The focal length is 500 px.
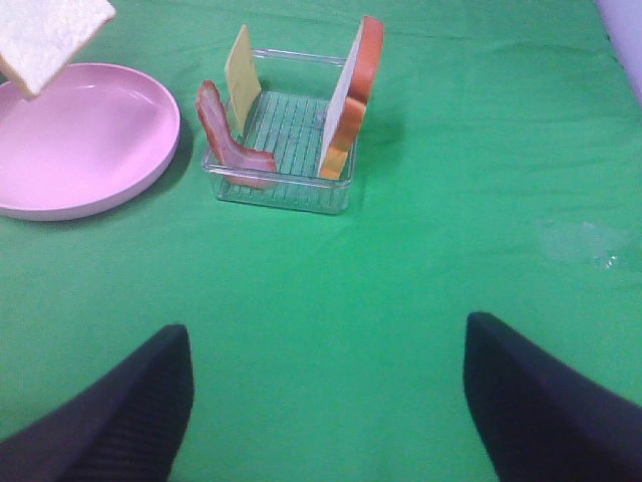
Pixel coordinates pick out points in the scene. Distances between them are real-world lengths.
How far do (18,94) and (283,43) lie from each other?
1.003 feet

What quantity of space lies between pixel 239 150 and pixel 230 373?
0.217 m

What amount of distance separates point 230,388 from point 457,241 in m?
0.233

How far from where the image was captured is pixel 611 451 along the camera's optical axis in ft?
0.215

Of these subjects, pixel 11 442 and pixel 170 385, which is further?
pixel 170 385

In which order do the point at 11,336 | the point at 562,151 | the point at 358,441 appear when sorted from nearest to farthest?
the point at 358,441, the point at 11,336, the point at 562,151

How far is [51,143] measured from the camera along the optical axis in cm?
48.1

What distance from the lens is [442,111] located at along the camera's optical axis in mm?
573

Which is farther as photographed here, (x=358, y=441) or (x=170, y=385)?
(x=358, y=441)

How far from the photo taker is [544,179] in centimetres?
51.1

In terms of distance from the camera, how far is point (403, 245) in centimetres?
44.7

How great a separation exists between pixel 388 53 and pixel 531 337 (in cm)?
40.1

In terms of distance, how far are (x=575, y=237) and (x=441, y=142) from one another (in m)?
0.163

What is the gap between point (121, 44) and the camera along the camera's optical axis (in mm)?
620

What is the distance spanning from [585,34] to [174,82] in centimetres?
55.5

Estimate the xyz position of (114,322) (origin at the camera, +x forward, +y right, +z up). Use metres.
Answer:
(0.383, -0.156, -0.076)

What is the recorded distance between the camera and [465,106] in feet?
1.909

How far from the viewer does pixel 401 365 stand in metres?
0.374

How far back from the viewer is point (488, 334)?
0.105m

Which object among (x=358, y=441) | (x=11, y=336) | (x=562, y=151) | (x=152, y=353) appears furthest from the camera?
(x=562, y=151)

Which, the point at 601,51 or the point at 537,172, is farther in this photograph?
the point at 601,51

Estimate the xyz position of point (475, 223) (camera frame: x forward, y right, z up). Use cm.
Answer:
(46.8, 14.4, 0.0)

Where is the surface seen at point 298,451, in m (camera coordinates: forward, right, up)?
(0.332, -0.015, -0.150)
